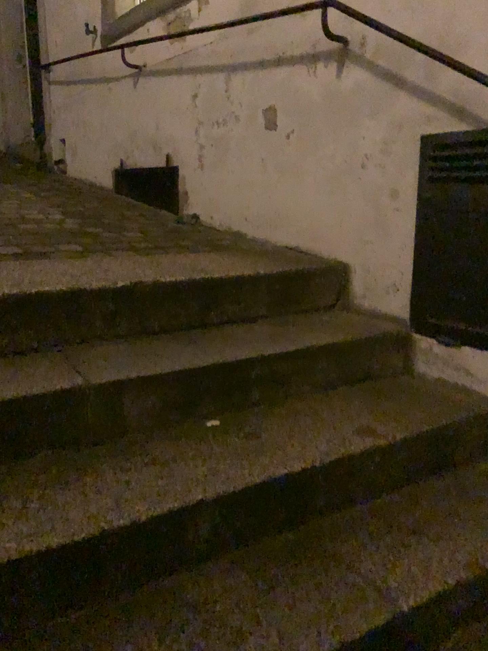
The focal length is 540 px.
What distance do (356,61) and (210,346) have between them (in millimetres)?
1080

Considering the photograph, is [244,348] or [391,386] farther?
[391,386]

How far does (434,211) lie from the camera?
1.62 metres

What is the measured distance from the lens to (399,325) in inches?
70.7

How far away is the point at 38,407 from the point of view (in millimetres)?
1188

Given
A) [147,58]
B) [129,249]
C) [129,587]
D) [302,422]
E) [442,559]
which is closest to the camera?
[129,587]

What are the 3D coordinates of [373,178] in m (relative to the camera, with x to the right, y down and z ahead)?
(0.44, -0.47, 1.80)

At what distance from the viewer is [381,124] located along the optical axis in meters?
1.75

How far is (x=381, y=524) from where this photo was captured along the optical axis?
4.23ft

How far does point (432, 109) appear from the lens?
1591 mm

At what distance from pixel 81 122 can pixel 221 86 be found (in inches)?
68.5

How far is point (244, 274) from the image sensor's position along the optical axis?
1.76 m

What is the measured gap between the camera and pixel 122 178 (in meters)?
3.33

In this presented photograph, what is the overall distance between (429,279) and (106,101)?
102 inches

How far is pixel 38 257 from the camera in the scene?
177 cm

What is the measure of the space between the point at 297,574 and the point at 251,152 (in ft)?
5.68

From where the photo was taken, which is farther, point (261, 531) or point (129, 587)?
point (261, 531)

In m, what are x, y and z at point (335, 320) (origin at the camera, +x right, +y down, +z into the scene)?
(0.32, 0.01, 1.84)

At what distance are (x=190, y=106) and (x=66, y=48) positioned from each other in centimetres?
189

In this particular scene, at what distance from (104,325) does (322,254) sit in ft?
2.97

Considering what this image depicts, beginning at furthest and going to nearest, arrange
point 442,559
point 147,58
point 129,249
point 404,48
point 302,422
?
point 147,58
point 129,249
point 404,48
point 302,422
point 442,559

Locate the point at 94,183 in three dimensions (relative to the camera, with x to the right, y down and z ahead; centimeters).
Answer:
(-103, -94, 375)

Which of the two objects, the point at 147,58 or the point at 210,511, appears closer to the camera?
the point at 210,511
